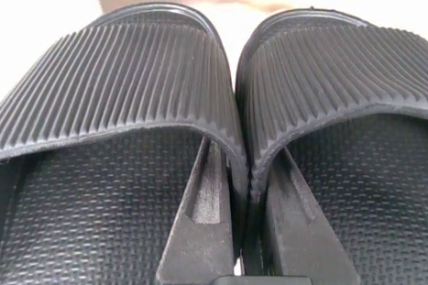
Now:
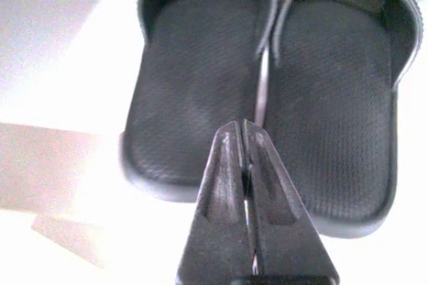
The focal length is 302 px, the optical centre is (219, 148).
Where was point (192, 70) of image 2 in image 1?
out of view
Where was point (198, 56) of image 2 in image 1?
out of view
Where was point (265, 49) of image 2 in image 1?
out of view
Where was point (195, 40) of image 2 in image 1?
out of view
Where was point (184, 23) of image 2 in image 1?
out of view
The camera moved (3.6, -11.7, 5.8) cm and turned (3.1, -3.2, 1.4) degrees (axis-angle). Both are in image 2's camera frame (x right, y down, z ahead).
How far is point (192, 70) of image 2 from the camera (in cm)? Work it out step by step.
Match in image 1: out of view, so can't triangulate
Depth ≈ 19.1 cm
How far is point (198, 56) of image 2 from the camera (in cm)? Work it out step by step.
Match in image 1: out of view, so can't triangulate
Depth ≈ 19.4 cm
